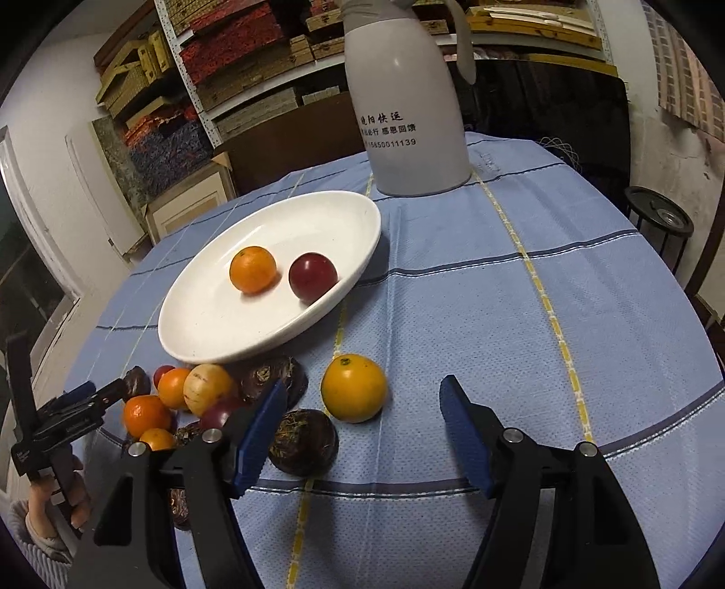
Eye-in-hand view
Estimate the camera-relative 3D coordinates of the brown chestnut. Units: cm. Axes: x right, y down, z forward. -3.1, 6.8, 12.9
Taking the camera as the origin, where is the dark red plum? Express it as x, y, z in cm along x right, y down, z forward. -3.8, -2.5, 20.3
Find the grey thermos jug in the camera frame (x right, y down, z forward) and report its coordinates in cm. 4.9, -23.2, 24.5
